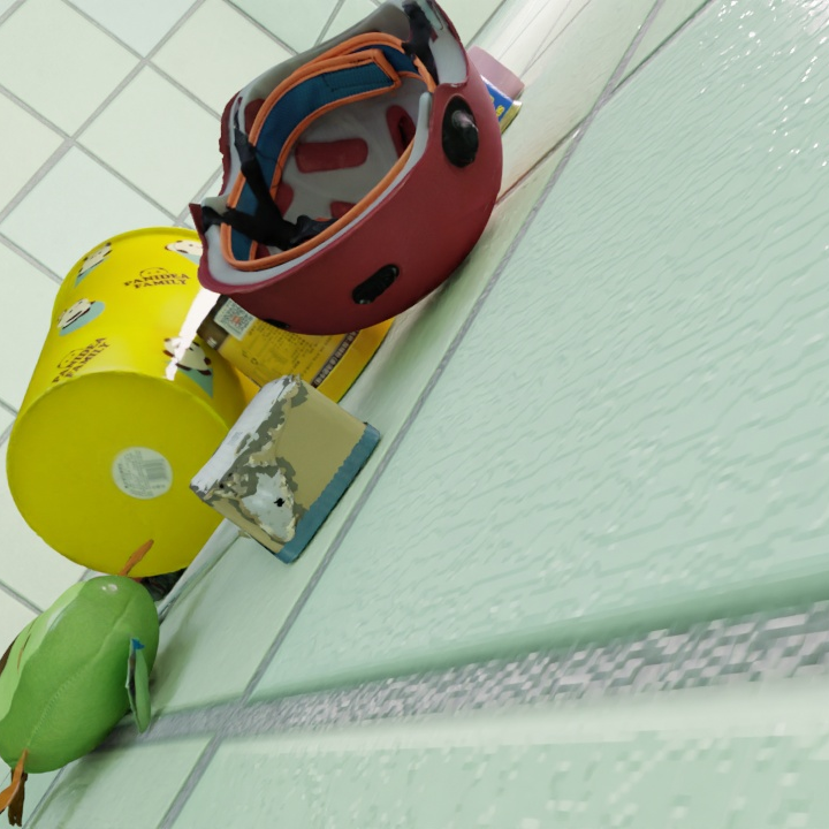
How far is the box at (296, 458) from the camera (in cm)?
61.0
